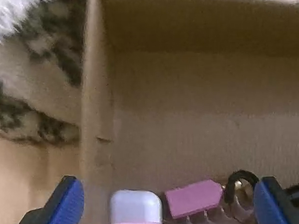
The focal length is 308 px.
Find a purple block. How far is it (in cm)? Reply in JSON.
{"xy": [192, 197], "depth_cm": 23.5}
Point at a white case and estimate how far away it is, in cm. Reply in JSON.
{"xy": [135, 206], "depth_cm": 22.1}
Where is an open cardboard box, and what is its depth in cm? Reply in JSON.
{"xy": [267, 79], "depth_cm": 27.0}
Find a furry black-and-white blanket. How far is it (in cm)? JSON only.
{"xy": [7, 19], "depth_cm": 21.4}
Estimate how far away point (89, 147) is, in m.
0.155
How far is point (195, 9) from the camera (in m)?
0.183
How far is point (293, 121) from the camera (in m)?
0.266
